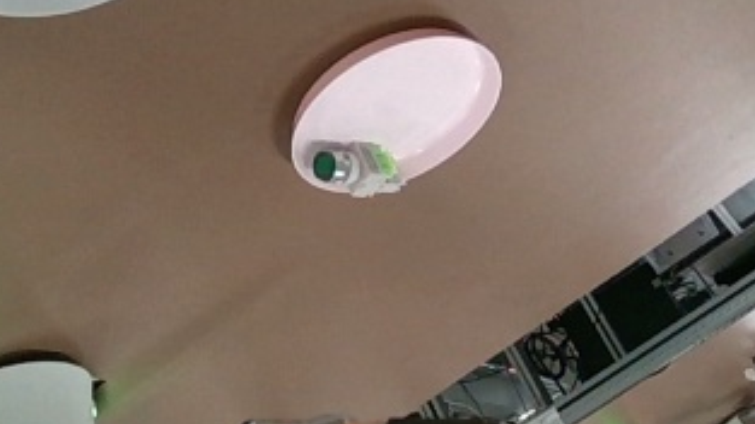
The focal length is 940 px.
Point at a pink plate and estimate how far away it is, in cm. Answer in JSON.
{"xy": [413, 92], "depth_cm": 73.8}
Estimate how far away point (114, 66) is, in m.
0.588
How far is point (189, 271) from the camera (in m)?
0.817
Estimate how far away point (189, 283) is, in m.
0.831
